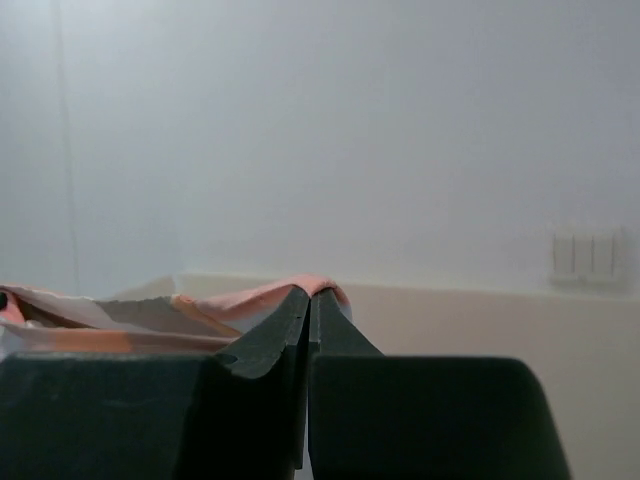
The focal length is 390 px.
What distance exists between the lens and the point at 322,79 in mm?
630

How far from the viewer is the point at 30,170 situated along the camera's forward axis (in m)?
0.896

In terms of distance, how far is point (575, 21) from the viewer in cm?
48.8

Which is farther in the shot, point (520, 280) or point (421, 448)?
point (520, 280)

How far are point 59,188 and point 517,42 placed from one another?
36.94 inches

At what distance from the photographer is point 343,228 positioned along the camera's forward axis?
2.116ft

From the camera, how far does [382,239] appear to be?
2.049 ft

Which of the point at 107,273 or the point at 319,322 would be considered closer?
the point at 319,322

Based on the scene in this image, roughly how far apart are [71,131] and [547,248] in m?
0.939

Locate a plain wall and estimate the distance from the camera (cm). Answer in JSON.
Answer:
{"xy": [350, 130], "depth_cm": 62.4}

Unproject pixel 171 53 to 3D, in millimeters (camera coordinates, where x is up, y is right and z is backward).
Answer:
(340, -291, -720)

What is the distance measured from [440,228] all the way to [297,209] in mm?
238

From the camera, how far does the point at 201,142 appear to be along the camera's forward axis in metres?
0.722

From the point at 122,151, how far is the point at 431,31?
0.625 m

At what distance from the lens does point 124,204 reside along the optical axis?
80.9 cm

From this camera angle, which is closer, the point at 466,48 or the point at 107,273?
the point at 466,48

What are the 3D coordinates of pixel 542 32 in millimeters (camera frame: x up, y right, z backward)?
(267, 278, -506)

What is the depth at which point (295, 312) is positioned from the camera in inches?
4.17
